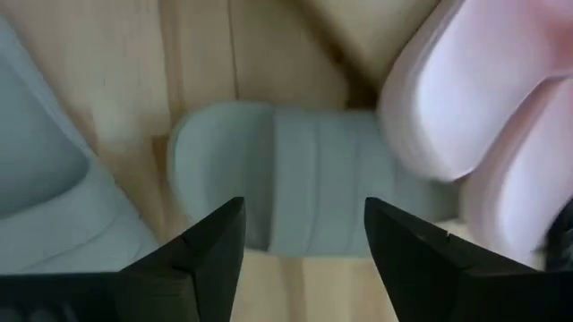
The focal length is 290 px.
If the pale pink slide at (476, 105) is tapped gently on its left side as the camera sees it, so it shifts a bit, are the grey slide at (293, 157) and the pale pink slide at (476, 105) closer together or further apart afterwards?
further apart

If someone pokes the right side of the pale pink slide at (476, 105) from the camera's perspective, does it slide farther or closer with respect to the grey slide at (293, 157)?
closer

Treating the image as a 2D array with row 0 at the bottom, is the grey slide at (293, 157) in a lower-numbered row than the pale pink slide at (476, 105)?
yes

